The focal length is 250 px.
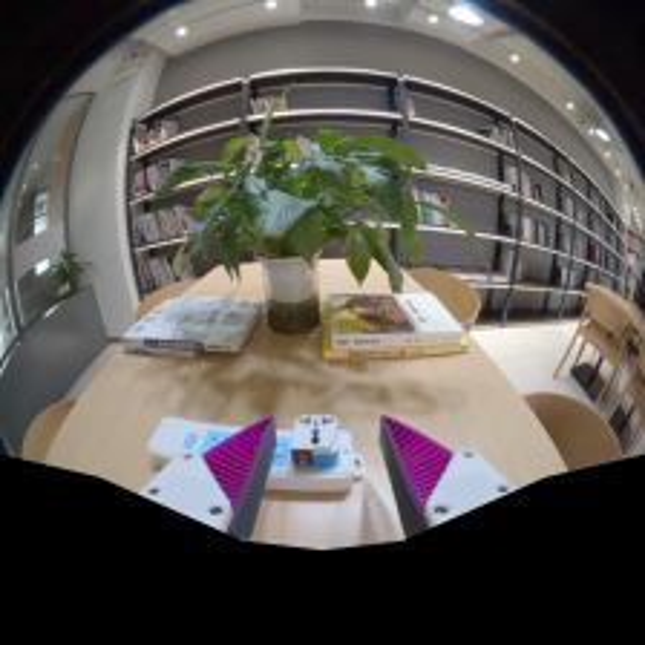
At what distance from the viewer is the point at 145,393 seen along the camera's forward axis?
0.286 meters

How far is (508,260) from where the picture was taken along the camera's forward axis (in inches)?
68.95

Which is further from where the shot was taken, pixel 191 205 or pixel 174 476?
pixel 191 205

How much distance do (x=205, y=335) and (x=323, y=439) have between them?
0.280m

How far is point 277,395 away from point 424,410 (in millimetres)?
178

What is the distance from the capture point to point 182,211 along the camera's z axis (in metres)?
1.559

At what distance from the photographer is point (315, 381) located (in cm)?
32.1

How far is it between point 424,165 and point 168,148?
2118 mm

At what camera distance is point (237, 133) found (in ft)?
4.811

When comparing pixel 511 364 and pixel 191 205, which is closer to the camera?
pixel 511 364

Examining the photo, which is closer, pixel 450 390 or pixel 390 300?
pixel 450 390

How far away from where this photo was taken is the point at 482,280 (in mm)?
1691

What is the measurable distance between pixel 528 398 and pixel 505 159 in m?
2.421

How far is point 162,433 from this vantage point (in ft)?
0.639

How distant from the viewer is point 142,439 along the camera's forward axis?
0.701ft

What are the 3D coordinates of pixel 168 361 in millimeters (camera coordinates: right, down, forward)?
(-256, 65, 356)

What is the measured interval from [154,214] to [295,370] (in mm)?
2034

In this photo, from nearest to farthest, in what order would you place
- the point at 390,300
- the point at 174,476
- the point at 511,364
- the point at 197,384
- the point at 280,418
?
the point at 174,476 < the point at 280,418 < the point at 197,384 < the point at 390,300 < the point at 511,364

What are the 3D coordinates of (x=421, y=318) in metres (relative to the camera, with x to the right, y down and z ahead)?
(0.159, -0.006, 0.385)

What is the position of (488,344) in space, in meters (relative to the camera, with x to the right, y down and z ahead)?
(1.298, 0.176, 1.670)

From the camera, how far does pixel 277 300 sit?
41.0 cm

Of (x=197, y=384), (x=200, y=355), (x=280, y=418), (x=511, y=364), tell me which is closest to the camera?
(x=280, y=418)

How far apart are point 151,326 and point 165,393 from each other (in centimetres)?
17.7
